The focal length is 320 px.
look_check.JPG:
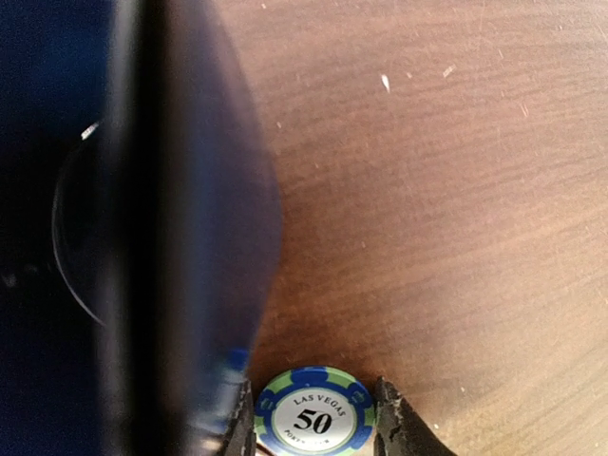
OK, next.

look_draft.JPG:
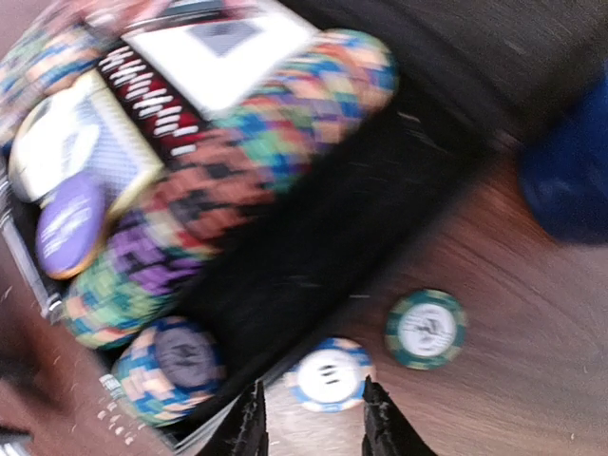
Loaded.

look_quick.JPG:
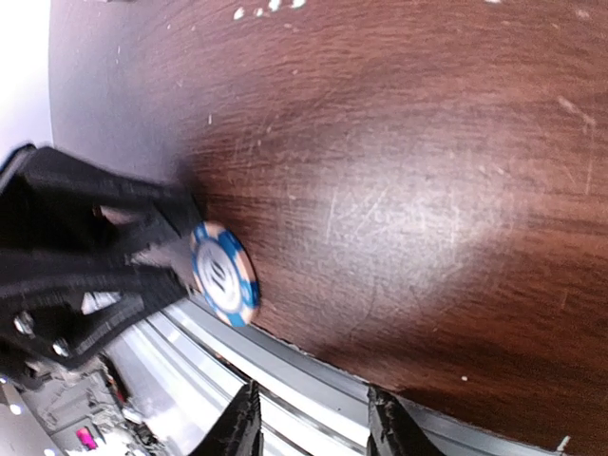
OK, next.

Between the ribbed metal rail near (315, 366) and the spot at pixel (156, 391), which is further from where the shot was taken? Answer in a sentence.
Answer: I think the spot at pixel (156, 391).
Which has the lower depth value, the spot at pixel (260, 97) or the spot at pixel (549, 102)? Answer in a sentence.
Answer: It looks like the spot at pixel (549, 102) is nearer.
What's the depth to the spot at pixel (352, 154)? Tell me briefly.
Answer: Somewhere near 2.7 in.
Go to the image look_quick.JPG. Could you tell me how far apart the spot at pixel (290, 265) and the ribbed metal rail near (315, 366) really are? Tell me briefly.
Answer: 1.4 in
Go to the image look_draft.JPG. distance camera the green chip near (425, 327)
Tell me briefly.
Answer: About 5.6 in.
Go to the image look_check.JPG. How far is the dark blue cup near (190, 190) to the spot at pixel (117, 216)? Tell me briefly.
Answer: ~1.0 in
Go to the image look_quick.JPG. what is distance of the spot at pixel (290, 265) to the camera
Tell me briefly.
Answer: Roughly 3.6 in.
